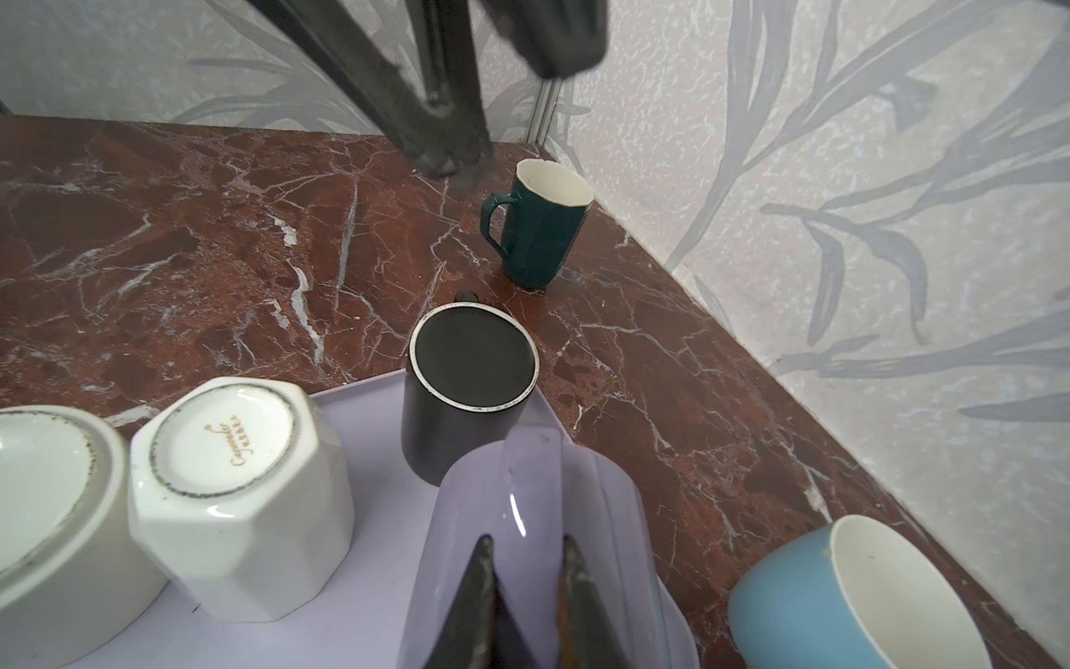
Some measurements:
Input: How wide should I open the fingers to get around the dark green mug at 544,231?
Output: About 0.096 meters.
Input: The dark green mug at 544,231 or the black mug at 472,371, farther from camera?
Output: The dark green mug.
